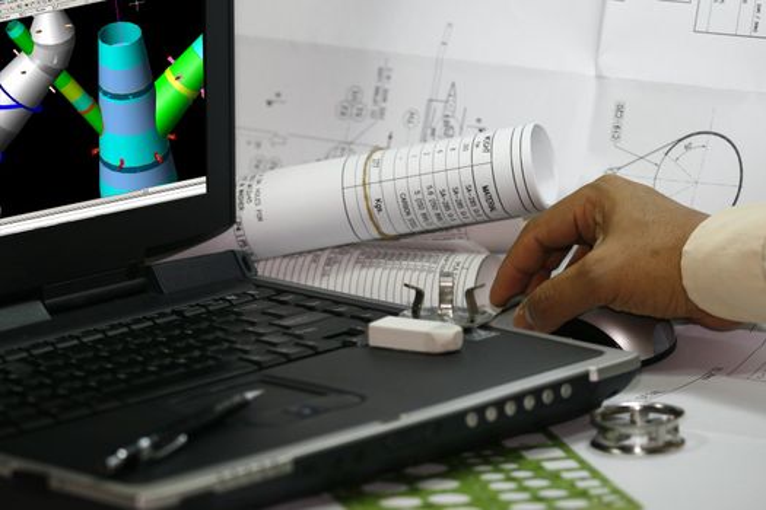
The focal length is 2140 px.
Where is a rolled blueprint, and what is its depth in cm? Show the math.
Location: (399, 191)
Opposite edges: (241, 217), (553, 168)
Apparent size = √((553 - 241)² + (217 - 168)²) = 316 px
Actual size ≈ 26.1 cm
Depth = focal length × actual size / apparent size = 2140 × 26.1 / 316 = 176.8 cm
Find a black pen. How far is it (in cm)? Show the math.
Location: (175, 433)
Opposite edges: (107, 469), (263, 391)
Apparent size = √((263 - 107)² + (469 - 391)²) = 174 px
Actual size ≈ 10.2 cm
Depth = focal length × actual size / apparent size = 2140 × 10.2 / 174 = 125.4 cm
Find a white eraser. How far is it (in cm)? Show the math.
Location: (415, 335)
Opposite edges: (368, 331), (461, 338)
Apparent size = √((461 - 368)² + (338 - 331)²) = 93 px
Actual size ≈ 6.3 cm
Depth = focal length × actual size / apparent size = 2140 × 6.3 / 93 = 145.0 cm
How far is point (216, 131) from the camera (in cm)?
167.6
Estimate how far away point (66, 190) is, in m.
1.58
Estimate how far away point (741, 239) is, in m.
1.56
